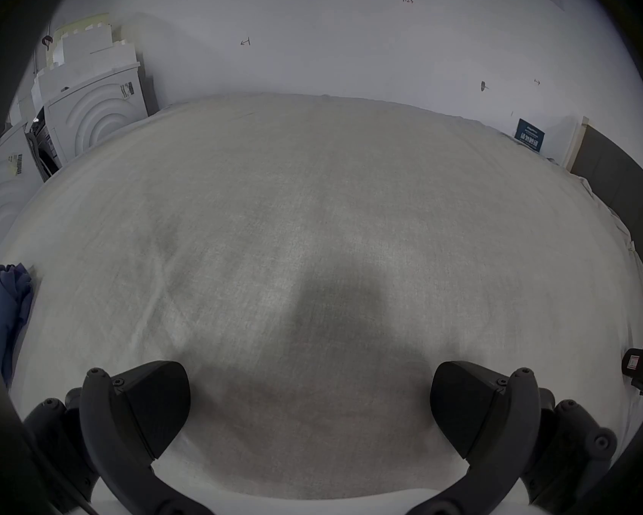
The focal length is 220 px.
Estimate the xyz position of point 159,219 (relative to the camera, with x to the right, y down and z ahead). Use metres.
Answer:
(-0.129, -0.031, 0.139)

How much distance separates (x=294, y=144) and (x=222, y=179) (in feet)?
0.33

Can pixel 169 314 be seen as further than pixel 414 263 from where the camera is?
No

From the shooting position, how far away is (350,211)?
149 mm

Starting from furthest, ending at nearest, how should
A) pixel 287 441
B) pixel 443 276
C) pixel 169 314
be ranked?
pixel 443 276 > pixel 169 314 > pixel 287 441

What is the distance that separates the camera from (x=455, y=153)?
0.26 m

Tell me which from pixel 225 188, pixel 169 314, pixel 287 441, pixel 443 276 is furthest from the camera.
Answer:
pixel 225 188

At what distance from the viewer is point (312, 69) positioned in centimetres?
64.2

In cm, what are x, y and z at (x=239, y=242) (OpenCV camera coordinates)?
(-5.0, -0.9, 12.6)

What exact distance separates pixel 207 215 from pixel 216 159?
0.348 ft

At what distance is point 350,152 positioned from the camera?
217mm

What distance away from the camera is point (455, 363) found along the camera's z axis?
6.7cm

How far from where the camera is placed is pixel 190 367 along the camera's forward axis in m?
0.08

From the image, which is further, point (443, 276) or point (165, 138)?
point (165, 138)

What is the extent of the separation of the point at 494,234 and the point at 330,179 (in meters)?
0.15

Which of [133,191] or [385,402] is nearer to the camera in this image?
[385,402]

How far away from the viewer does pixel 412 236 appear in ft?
0.45

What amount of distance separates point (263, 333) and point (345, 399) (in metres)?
0.05

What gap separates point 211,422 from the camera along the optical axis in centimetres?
6.4

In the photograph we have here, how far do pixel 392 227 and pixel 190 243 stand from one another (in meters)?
0.14

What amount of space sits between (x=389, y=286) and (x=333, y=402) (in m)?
0.07

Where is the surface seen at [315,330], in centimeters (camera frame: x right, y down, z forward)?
(-0.2, 3.3, 9.5)

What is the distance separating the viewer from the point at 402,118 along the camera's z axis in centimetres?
38.2
